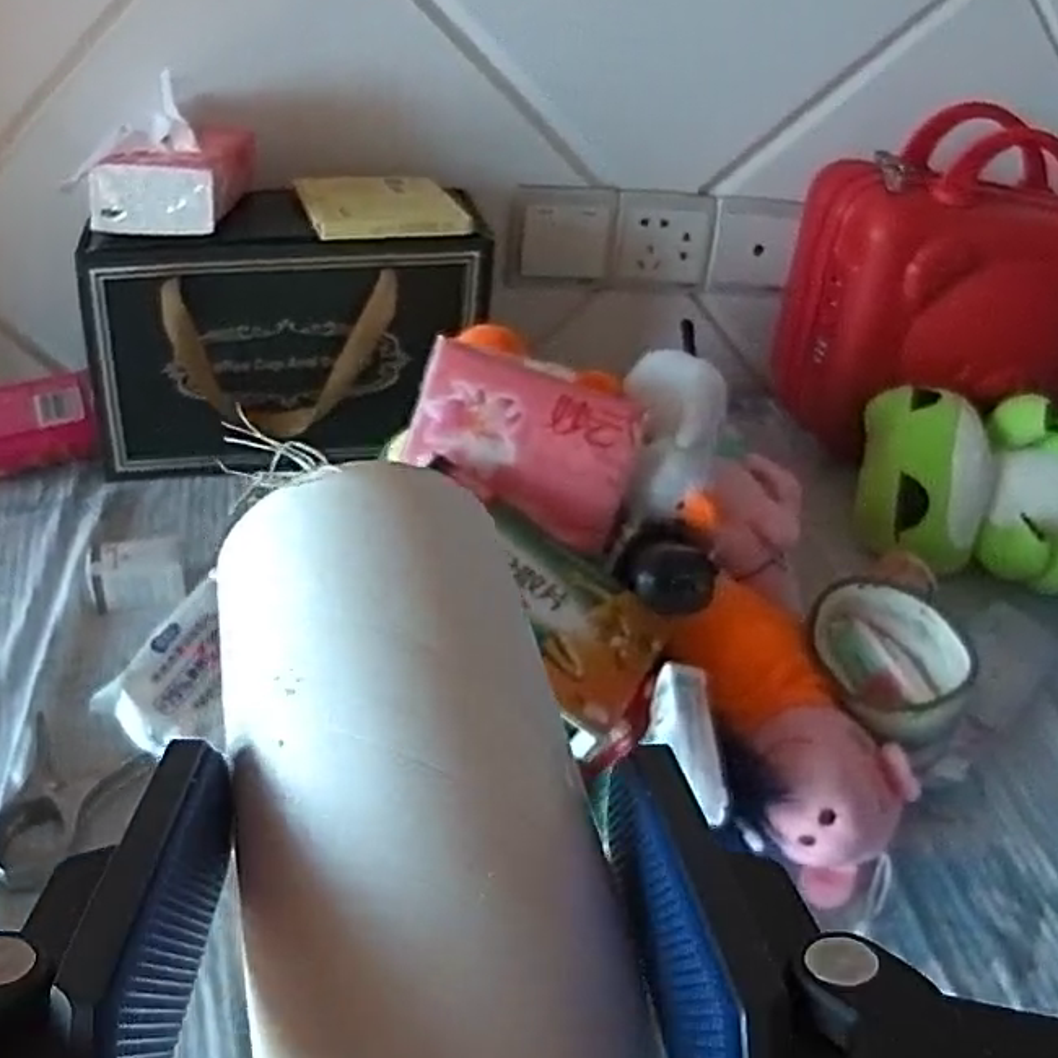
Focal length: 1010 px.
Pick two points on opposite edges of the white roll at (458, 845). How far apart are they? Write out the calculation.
True span ~ 4.0 cm
Endpoints: (238, 877), (591, 827)
Span in the image = sqrt((591 - 238)**2 + (877 - 827)**2) = 357 px
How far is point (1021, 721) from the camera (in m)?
0.551
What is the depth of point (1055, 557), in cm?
60.6
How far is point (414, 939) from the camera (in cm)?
9.3
